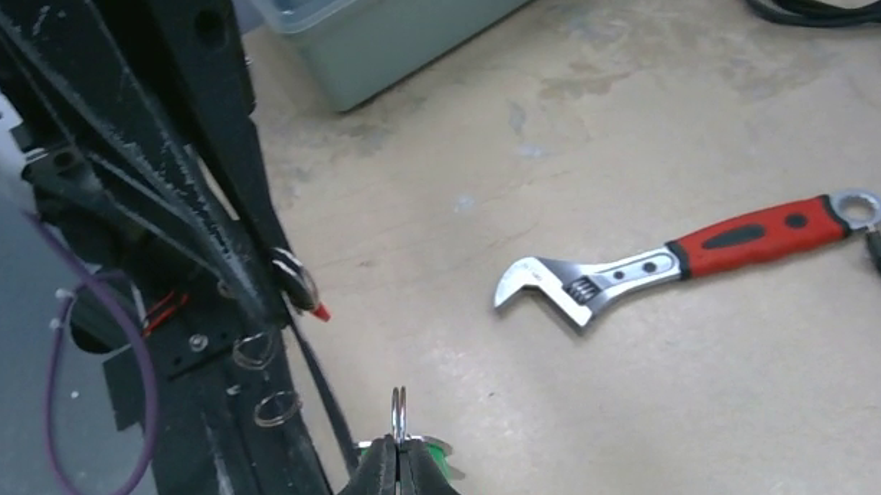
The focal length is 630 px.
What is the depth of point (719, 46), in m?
0.501
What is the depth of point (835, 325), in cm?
38.1
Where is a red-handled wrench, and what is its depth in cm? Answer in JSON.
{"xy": [788, 229], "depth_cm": 40.1}
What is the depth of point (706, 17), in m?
0.518
